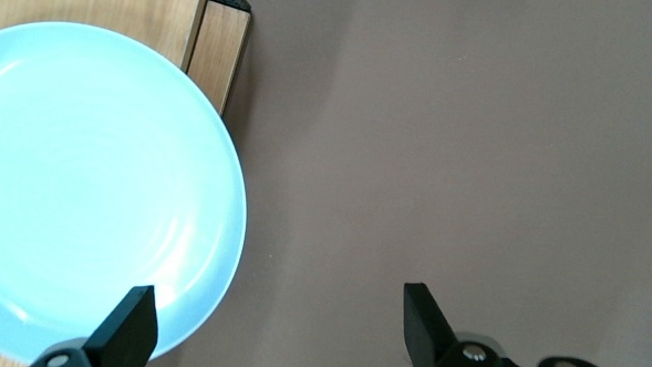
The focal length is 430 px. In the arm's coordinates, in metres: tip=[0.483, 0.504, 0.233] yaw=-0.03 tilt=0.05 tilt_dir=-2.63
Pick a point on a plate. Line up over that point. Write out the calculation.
Plate: at (97, 181)
Going straight down, the gripper lands at: (305, 164)
Error right in the picture: about -0.105 m
Error up in the picture: about 0.027 m (measured parallel to the ground, though from here the point appears below the landing spot)
Picture right, in the arm's axes = (cos(yaw), sin(yaw)) = (cos(-0.03), sin(-0.03)) = (1.000, -0.030)
Picture up, in the arm's axes = (-sin(yaw), cos(yaw)) = (0.030, 1.000)
Move = error right * picture right + error up * picture up = -0.105 * (1.000, -0.030) + 0.027 * (0.030, 1.000) = (-0.104, 0.030) m
Goal = tip + move = (0.483, 0.504) + (-0.104, 0.030) = (0.379, 0.534) m
Distance to move = sqrt((-0.104)^2 + 0.030^2) = 0.108 m
Lined up already (within 0.02 m)? 0.108 >= 0.02, so no
